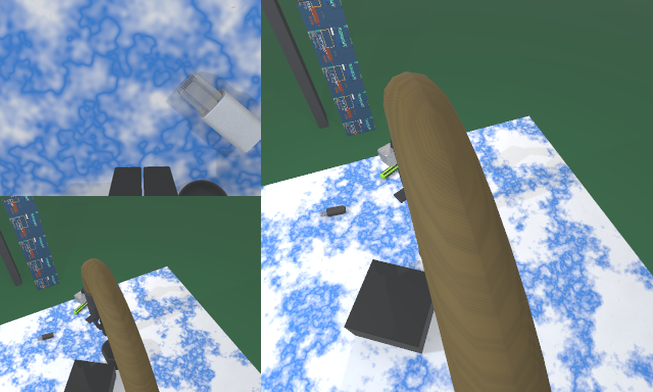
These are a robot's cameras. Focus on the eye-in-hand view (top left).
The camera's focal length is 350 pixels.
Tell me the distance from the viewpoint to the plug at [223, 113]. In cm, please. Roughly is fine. 15 cm
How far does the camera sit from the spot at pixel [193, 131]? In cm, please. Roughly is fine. 17 cm
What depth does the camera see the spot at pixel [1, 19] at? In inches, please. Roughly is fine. 6 in
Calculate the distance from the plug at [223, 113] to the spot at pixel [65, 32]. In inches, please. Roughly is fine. 3 in
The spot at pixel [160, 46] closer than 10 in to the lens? Yep
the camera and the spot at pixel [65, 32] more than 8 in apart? Nope
